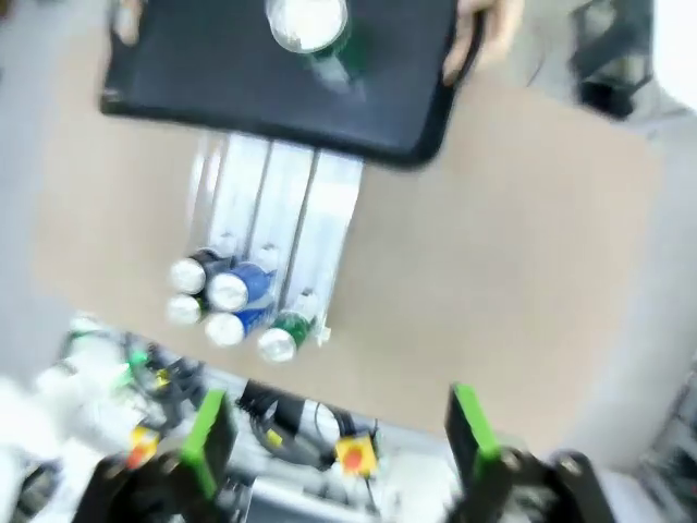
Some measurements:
the spot at pixel (671, 391) distance from lens:
142.2 centimetres
the spot at pixel (590, 107) distance from lens:
121.5 centimetres
the spot at pixel (292, 191) distance from lens:
59.1 centimetres
the spot at pixel (249, 231) distance from lens:
61.4 centimetres
the spot at pixel (354, 453) distance from lens:
74.0 centimetres
